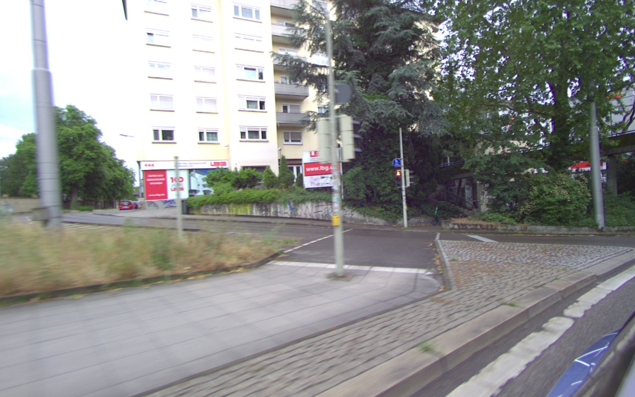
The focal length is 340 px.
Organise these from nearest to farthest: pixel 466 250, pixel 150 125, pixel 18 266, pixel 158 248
pixel 18 266 → pixel 158 248 → pixel 466 250 → pixel 150 125

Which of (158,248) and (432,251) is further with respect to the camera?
(432,251)

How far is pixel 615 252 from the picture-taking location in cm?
895

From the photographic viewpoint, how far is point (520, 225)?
16854mm

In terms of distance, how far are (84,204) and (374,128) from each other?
67088 mm

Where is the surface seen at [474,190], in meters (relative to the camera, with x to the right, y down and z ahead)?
(13.92, -0.68, 29.90)

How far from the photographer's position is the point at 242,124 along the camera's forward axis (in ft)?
101

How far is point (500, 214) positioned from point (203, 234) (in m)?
15.0

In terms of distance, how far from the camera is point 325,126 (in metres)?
6.69

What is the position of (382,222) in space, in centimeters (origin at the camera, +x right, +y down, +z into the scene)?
(364, 130, 1895)

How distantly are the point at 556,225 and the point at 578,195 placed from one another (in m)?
1.70

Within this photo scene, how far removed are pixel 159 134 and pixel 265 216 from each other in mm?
14583

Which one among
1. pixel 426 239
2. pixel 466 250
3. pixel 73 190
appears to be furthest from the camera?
pixel 73 190

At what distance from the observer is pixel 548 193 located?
1672cm

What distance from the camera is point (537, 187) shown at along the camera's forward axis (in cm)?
1676

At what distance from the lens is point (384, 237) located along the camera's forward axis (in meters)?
12.9

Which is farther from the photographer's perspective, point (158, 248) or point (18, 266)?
point (158, 248)

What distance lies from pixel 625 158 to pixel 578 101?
14681mm

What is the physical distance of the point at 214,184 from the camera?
24.5 meters

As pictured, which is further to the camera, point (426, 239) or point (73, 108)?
point (73, 108)

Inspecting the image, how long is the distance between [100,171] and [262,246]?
66.3m

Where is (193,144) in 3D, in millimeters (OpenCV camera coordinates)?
(-11162, -4721, 30157)

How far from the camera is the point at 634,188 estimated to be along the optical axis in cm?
2301
